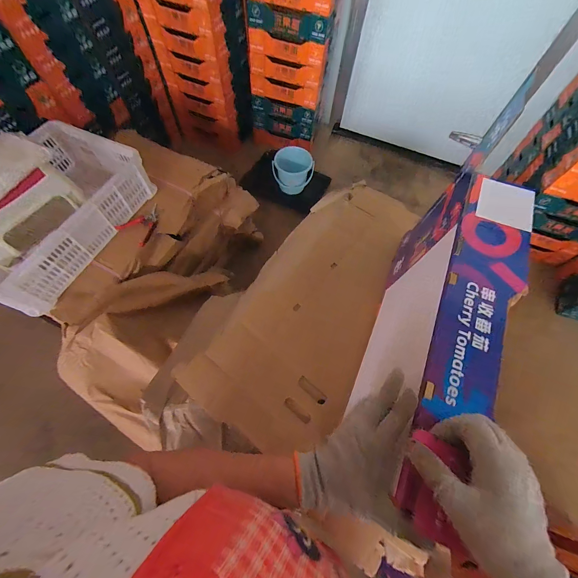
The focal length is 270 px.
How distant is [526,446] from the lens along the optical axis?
171.2 cm

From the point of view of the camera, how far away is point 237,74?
1.490 metres

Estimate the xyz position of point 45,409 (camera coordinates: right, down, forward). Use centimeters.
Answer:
(-71.7, 35.3, 79.0)

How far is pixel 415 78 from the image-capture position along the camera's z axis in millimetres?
1536

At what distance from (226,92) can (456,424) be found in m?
1.791

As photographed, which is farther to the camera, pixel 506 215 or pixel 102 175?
pixel 102 175

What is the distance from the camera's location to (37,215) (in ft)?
2.546

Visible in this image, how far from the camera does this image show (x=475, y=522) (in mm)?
208

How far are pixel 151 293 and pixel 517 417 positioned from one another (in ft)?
7.673

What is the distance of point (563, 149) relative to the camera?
1185mm

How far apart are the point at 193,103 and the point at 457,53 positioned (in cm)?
145.8

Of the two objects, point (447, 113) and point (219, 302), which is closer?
point (219, 302)

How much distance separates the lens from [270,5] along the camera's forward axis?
1.212 meters

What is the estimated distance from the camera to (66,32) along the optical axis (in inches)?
42.18

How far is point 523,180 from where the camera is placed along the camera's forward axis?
1389 mm

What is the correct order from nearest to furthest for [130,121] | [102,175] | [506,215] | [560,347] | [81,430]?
[506,215]
[81,430]
[102,175]
[130,121]
[560,347]

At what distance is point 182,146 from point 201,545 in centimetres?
198.4

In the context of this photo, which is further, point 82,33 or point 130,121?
point 130,121

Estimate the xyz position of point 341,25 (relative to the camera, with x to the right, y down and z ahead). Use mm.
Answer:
(271, -1376, 1402)

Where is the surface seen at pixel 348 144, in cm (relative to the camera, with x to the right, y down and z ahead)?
(42.6, -103.7, 192.3)

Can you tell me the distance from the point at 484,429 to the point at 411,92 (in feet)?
6.407

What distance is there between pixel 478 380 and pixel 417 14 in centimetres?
180.4

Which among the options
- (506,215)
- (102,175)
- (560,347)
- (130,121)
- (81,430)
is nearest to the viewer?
(506,215)
